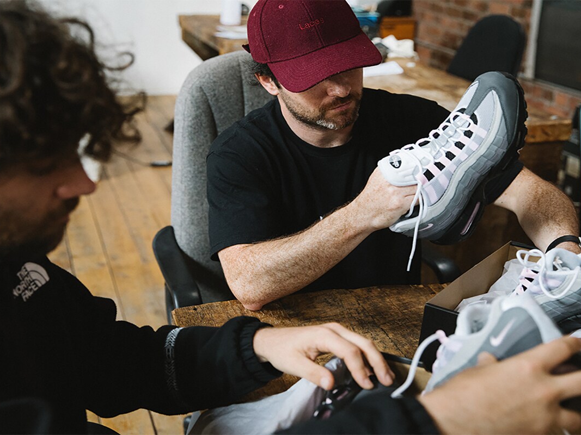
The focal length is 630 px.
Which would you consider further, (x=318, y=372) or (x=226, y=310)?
(x=226, y=310)

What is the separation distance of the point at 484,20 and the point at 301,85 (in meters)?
2.28

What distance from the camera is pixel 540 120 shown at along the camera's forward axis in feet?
7.06

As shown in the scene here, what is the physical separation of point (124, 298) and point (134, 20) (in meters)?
3.00

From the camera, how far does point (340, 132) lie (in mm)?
1333

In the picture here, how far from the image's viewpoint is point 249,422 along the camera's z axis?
0.78 metres

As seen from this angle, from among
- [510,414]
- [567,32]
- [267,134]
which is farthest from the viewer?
[567,32]

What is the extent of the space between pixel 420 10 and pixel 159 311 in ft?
12.3

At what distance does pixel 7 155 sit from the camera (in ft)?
2.01

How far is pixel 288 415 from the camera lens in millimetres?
723

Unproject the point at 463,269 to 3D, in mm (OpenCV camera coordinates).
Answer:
(564, 172, 2067)

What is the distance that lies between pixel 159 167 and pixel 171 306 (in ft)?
8.51

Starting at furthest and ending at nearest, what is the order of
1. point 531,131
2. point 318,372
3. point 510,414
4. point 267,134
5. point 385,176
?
point 531,131
point 267,134
point 385,176
point 318,372
point 510,414

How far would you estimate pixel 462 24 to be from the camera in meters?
4.53

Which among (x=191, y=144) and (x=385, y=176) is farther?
(x=191, y=144)

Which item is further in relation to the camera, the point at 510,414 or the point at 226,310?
the point at 226,310

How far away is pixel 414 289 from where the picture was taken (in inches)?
44.4

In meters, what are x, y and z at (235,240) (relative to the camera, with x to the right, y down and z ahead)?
(-0.10, 0.04, 1.18)

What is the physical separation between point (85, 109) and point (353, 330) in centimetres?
54

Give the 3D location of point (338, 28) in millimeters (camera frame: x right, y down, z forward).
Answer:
(97, -378, 1262)

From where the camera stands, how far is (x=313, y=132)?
1.31m

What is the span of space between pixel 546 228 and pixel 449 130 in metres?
0.34

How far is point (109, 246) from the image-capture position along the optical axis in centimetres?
290
